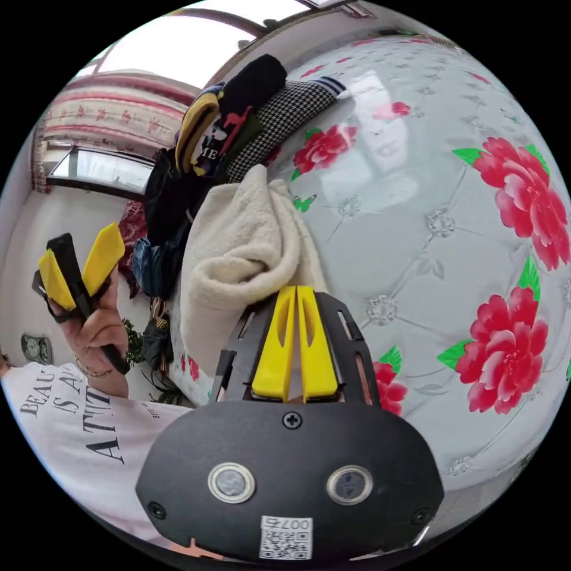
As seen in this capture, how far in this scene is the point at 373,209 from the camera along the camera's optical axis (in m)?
0.18

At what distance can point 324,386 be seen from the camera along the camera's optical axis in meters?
0.06

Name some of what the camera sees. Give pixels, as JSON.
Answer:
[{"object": "sweater", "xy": [244, 262]}]

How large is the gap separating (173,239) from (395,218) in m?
0.76

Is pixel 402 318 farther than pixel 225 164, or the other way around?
pixel 225 164

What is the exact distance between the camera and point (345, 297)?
0.19 metres

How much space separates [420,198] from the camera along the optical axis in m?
0.14

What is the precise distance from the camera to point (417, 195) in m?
0.14

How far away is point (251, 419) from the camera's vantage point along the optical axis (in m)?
0.04

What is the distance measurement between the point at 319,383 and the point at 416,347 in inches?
5.47

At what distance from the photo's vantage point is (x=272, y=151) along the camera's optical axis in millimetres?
353

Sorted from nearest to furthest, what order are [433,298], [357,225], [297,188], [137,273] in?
[433,298] < [357,225] < [297,188] < [137,273]

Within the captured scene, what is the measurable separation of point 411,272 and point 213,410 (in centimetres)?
19.3

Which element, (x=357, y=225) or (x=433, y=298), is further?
(x=357, y=225)

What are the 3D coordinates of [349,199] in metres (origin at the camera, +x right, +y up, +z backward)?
(0.088, 0.125, -0.200)

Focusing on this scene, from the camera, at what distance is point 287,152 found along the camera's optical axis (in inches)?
12.23

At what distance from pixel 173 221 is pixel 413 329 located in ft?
2.39

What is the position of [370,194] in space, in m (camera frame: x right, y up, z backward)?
(0.110, 0.126, -0.180)
